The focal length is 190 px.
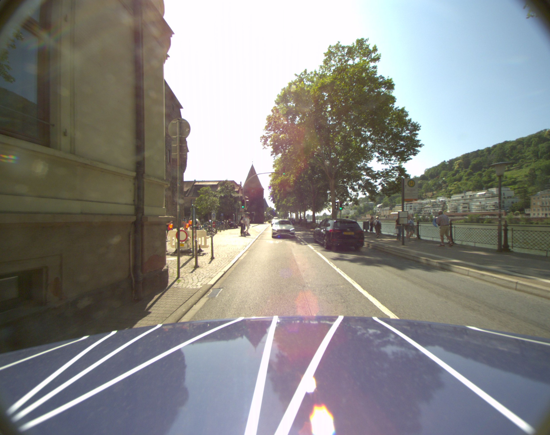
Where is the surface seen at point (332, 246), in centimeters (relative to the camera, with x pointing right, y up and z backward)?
(245, -115, -832)

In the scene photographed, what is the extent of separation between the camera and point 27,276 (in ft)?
7.32

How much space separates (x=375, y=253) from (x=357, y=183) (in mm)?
16493

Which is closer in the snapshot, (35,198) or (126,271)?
(35,198)

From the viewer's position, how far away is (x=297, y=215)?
63016mm

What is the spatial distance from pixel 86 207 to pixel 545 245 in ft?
43.4

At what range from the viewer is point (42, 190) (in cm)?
238

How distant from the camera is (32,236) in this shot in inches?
86.5

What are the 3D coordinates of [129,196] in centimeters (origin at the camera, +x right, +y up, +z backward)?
(-270, 42, -354)

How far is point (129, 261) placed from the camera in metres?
3.45

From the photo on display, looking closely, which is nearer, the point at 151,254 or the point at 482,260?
the point at 151,254

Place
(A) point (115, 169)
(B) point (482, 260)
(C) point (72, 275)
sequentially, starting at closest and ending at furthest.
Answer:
(C) point (72, 275) < (A) point (115, 169) < (B) point (482, 260)

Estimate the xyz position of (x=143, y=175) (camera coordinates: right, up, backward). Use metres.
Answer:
(-2.58, 0.85, -3.76)

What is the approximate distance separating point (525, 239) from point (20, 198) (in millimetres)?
13686

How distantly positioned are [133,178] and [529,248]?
513 inches

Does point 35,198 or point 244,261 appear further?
point 244,261

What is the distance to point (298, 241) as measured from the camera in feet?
44.8

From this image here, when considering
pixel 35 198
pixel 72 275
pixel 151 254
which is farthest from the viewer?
pixel 151 254

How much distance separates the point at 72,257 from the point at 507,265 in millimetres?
11342

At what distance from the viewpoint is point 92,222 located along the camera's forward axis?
9.60ft

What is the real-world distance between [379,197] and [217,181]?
63.8 m

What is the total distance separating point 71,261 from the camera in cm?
264

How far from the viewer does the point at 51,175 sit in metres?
2.45
